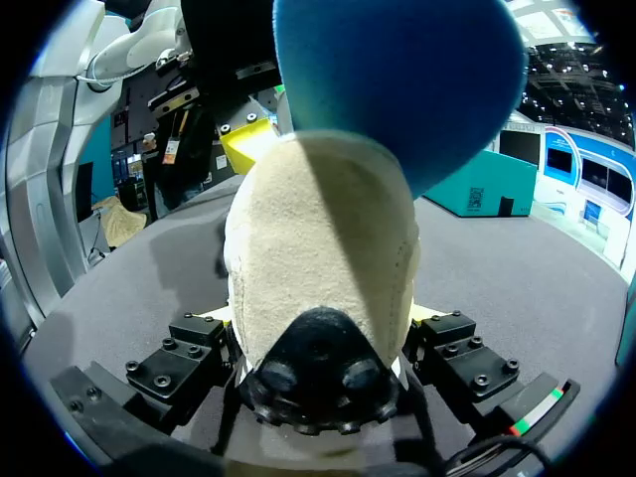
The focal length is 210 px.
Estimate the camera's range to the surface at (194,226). Around 0.312 m.
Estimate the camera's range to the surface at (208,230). Around 0.296 m.
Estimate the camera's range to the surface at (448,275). Around 0.186 m.
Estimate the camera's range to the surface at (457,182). Around 0.347 m.
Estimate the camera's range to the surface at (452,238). Around 0.265 m.
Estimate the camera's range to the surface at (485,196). Around 0.332 m.
